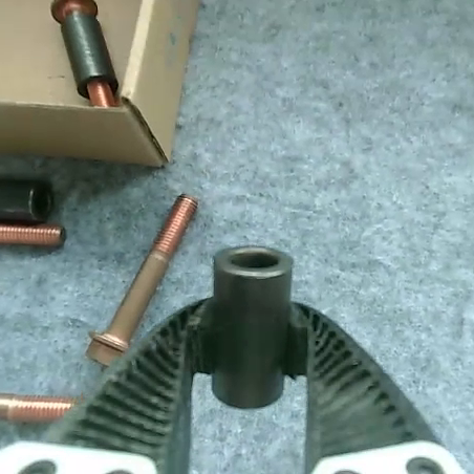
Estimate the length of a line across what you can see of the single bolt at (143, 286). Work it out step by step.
Physical span: about 7.3 cm
Edges: (97, 361), (196, 203)
Span in pixels = sqrt((196 - 97)^2 + (361 - 203)^2) = 186 px
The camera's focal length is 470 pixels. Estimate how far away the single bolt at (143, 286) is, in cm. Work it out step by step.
Distance = focal length * physical span / span in pixels = 470 * 7.3 / 186 = 18.4 cm
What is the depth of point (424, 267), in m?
0.196
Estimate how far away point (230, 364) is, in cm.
11.1
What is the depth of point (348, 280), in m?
0.196
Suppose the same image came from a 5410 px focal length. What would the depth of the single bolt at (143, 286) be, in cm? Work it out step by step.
Distance = focal length * physical span / span in pixels = 5410 * 7.3 / 186 = 212.3 cm
